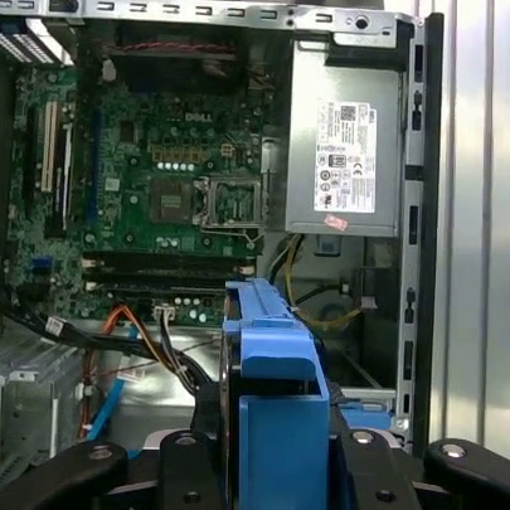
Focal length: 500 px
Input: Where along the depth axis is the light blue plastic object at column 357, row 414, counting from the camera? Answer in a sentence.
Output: In this image, the depth of the light blue plastic object at column 357, row 414 is roughly 0.333m.
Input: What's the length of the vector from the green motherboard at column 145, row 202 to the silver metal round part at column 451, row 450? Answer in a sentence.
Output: Measured in 3D, the distance from the green motherboard at column 145, row 202 to the silver metal round part at column 451, row 450 is 0.406m.
